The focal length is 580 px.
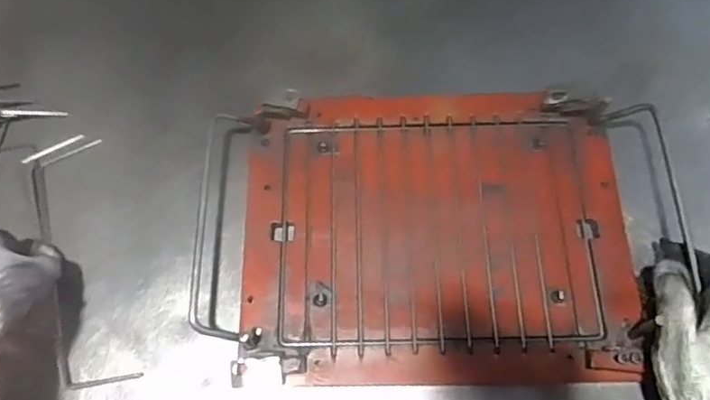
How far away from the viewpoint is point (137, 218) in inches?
19.32

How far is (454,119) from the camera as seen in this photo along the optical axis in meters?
0.502

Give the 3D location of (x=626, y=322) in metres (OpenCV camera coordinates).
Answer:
(0.202, 0.091, 0.434)

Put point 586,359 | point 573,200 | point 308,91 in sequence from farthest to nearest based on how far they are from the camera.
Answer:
point 308,91
point 573,200
point 586,359

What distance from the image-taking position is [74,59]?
552 mm

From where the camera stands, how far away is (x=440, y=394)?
426 mm

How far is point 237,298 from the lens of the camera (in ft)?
1.497

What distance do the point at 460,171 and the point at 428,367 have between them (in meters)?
0.160

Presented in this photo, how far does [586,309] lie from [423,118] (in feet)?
0.658

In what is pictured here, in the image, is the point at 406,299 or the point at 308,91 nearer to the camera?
the point at 406,299

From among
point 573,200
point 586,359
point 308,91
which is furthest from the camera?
point 308,91

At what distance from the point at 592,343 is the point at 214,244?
0.994ft

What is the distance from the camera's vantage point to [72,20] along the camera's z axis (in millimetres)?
565

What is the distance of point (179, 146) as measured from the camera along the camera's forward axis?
515mm

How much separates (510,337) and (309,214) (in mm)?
182

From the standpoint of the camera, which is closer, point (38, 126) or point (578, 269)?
point (578, 269)

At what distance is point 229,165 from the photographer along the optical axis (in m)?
0.503

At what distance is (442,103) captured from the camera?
20.17 inches

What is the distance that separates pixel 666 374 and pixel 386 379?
18.6cm

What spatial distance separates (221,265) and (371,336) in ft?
0.437

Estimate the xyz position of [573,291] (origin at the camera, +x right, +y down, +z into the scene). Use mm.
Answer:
(167, 70, 447)

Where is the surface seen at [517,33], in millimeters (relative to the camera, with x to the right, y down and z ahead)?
(153, -156, 550)

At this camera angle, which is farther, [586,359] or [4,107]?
[4,107]
